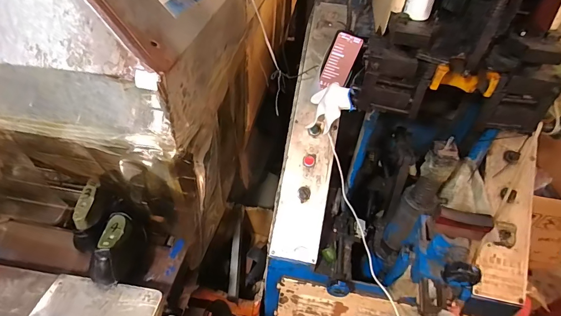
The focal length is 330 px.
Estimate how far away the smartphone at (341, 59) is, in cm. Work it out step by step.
Edge pixels: (346, 32), (323, 88)
Actual span across the line of sight ≈ 15.1 cm
Span in the image = √((346 − 323)² + (88 − 32)²) = 61 px
Distance = focal length × actual span ÷ span in the image = 330 × 15.1 ÷ 61 = 81.7 cm
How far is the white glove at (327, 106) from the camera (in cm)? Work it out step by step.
Edge pixels: (305, 127), (351, 88)
Actual span across the line of sight ≈ 13.2 cm
Span in the image = √((351 − 305)² + (127 − 88)²) = 60 px
Distance = focal length × actual span ÷ span in the image = 330 × 13.2 ÷ 60 = 72.6 cm
